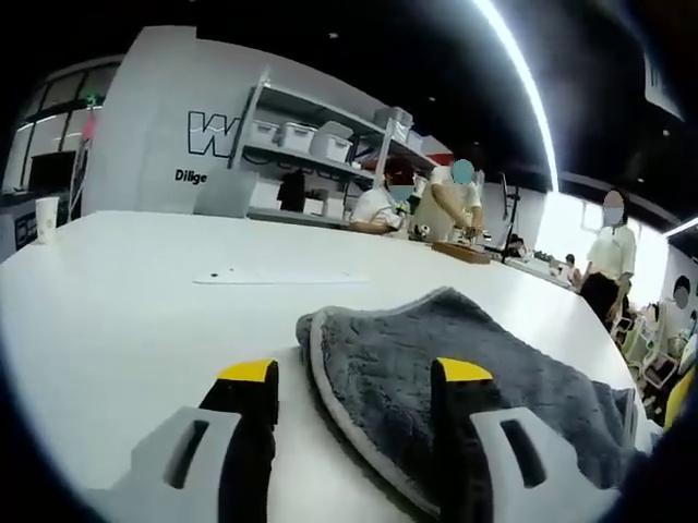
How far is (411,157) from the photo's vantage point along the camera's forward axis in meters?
3.012

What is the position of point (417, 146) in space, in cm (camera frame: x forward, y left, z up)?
(281.0, -87.8, 156.5)

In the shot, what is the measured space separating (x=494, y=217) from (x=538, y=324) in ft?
17.599

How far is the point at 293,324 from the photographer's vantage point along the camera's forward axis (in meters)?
0.216

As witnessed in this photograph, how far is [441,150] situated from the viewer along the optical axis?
158.28 inches

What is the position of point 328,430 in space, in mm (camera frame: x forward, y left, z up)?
(107, 14, -99)

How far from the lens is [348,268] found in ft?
1.505

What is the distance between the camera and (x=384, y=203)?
154.8 centimetres

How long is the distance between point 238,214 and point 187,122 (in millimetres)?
1423

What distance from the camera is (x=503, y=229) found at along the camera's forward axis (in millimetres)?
4491

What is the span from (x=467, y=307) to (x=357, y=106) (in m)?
3.290

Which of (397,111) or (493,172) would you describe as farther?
(493,172)

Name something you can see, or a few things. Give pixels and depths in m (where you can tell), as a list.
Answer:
- grey towel (436, 329)
- white worktop (120, 294)
- thin white strip (281, 279): 0.323 m
- paper cup (47, 218)

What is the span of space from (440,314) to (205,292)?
275mm

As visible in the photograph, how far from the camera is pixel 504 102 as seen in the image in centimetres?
206.5

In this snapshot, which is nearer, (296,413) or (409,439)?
(409,439)

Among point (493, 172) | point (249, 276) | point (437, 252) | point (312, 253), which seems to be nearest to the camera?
point (249, 276)

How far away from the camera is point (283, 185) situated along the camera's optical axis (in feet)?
7.334
